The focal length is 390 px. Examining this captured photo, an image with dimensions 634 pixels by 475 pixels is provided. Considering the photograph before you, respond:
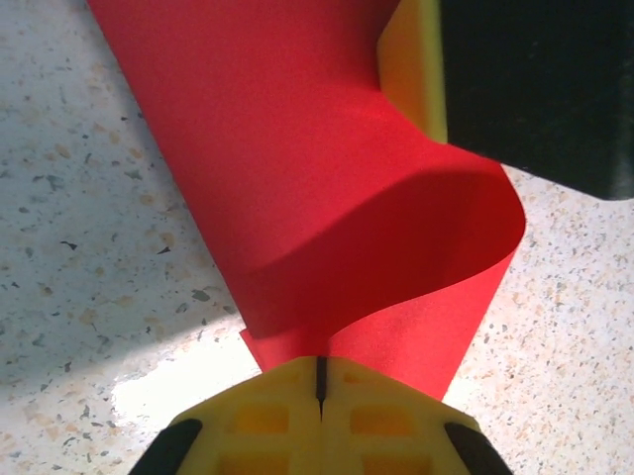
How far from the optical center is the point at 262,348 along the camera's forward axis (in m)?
0.115

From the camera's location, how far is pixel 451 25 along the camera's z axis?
0.241ft

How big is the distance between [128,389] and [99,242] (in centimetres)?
4.2

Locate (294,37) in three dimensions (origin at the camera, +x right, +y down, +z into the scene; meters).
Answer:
(-0.006, -0.051, 0.099)

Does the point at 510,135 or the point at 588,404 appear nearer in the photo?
the point at 510,135

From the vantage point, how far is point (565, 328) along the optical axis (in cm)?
17.4

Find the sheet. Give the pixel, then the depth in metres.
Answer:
(297, 168), 0.100 metres

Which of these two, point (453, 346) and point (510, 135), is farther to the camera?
point (453, 346)

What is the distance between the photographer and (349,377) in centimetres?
7.8

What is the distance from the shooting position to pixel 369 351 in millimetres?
122

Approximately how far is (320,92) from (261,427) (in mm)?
78

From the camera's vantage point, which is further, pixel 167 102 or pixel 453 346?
pixel 453 346

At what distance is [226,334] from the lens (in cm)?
11.3

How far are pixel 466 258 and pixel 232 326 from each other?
7.7cm

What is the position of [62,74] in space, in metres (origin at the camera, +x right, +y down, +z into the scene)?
(-0.057, -0.036, 0.085)

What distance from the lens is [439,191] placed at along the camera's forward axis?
0.392 ft

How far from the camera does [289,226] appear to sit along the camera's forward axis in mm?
103

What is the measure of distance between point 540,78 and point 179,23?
0.078 metres
